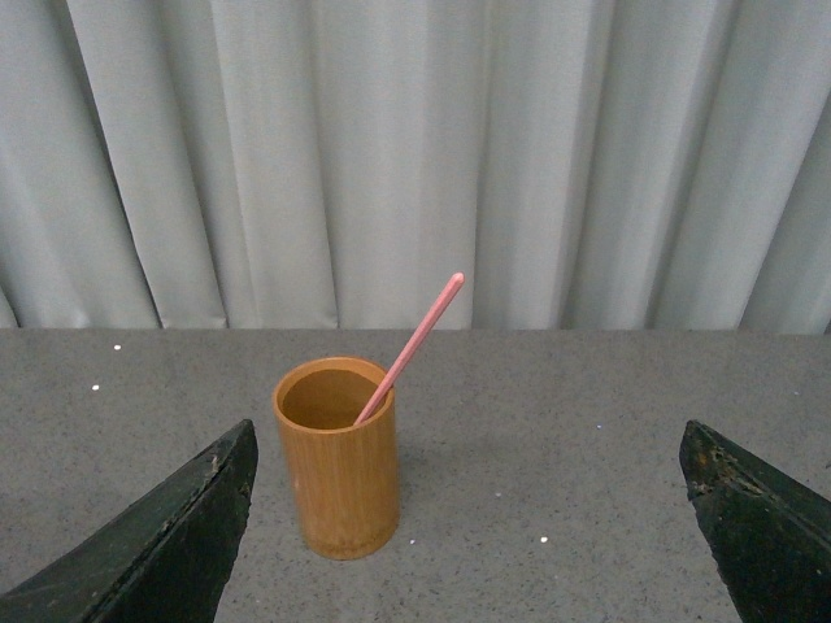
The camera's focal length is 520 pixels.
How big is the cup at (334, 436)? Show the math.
Physical size ≈ 14.6 cm
Endpoints: (331, 357), (341, 558)
Apparent size = √((341 − 331)² + (558 − 357)²) = 201 px
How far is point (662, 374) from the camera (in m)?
0.575
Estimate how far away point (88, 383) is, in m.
0.555
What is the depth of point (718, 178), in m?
0.595
